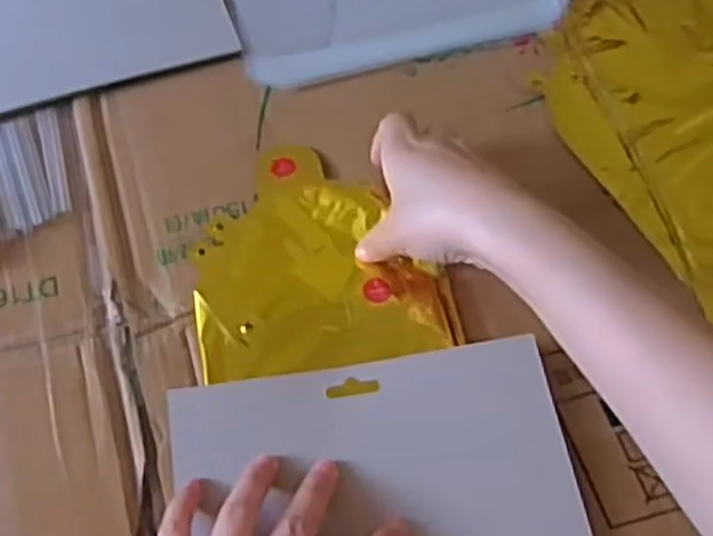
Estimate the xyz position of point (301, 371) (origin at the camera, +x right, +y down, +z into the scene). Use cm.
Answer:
(-3.0, 5.5, 45.0)

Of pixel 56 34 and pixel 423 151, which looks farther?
pixel 56 34

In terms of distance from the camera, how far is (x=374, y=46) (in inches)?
22.31

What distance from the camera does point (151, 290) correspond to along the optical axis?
0.470 m

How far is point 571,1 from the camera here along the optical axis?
22.98 inches

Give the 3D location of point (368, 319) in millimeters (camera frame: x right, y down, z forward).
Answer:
(5, 28, 463)

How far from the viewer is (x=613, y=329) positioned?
354 millimetres

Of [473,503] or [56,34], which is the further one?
[56,34]

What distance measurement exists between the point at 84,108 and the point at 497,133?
10.22 inches

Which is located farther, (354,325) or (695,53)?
(695,53)

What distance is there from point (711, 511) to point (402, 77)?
1.036ft

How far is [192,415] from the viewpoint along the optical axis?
435 millimetres

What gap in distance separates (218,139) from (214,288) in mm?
107

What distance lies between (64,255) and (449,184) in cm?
22.9

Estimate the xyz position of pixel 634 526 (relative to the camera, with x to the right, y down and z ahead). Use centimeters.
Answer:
(12.9, 12.2, 42.5)

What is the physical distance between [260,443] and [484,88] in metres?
0.265

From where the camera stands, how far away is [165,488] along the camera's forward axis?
41.9 centimetres

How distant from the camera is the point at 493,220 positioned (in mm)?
383

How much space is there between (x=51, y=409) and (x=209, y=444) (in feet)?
0.284

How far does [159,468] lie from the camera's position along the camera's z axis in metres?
0.425

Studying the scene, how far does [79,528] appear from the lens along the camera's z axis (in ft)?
1.334
